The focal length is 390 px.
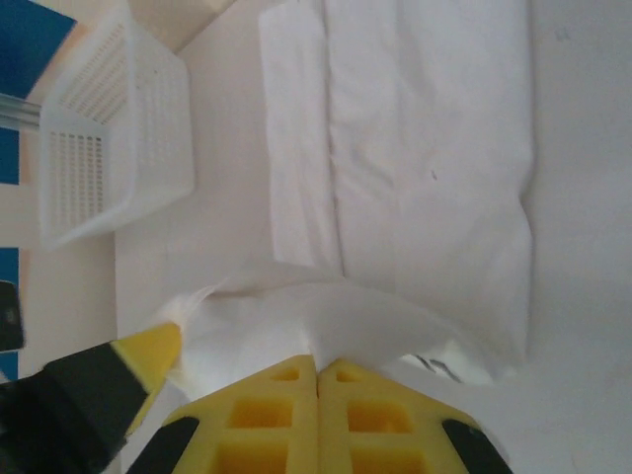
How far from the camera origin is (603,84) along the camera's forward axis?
234 mm

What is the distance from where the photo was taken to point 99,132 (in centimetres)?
70.3

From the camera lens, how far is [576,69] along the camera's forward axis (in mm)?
243

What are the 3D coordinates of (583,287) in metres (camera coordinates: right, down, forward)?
(0.165, 0.031, 0.236)

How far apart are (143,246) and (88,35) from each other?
1.000ft

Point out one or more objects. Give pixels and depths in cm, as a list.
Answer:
- t-shirt (424, 148): 30.9 cm

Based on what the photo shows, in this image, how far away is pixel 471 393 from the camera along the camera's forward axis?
0.906ft

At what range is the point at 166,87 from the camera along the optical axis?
1.610ft

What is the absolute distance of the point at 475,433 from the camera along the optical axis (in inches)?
2.39

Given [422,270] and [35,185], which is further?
[35,185]

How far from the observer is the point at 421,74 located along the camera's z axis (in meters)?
0.31

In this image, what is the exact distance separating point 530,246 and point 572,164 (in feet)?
0.19

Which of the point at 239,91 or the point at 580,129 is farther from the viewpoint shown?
the point at 239,91

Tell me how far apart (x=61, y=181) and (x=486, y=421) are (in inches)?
27.91

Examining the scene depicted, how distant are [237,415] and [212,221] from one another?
44.4cm

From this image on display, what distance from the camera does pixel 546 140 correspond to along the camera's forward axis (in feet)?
0.83

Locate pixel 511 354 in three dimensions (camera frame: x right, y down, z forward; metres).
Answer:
(0.133, 0.079, 0.260)

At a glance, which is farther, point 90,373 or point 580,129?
point 580,129
